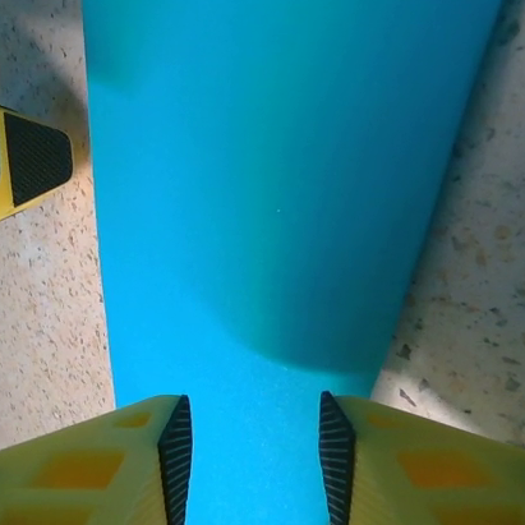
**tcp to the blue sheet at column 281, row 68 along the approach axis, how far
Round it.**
0.03 m.

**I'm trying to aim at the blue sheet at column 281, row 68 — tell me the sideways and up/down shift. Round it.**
0.00 m to the right, then 0.06 m up.

